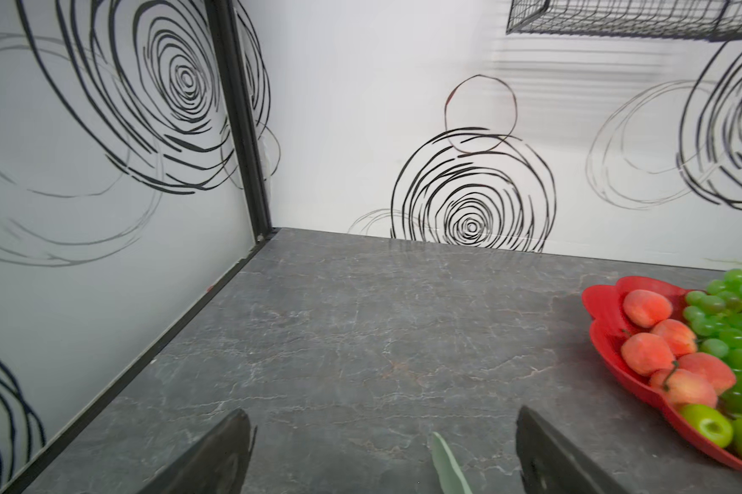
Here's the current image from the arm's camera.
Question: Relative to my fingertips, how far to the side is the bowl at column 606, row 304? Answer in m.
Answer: right: 0.276 metres

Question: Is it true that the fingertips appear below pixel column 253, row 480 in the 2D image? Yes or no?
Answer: no

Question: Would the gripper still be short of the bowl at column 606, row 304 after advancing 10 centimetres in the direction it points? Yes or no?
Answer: yes

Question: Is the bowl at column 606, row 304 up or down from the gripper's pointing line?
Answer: down

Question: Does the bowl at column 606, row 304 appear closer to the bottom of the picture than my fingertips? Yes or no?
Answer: no

